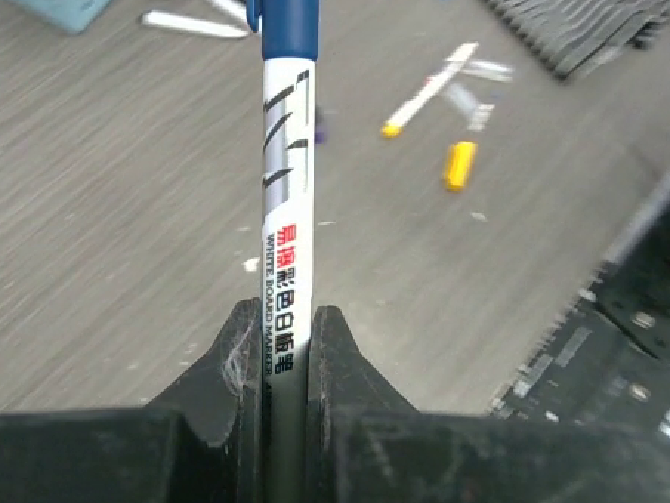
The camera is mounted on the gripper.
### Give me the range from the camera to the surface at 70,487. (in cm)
~3.4 centimetres

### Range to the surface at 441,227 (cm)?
~45.5 centimetres

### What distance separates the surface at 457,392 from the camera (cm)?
~41.7 centimetres

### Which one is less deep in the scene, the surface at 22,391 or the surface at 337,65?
the surface at 22,391

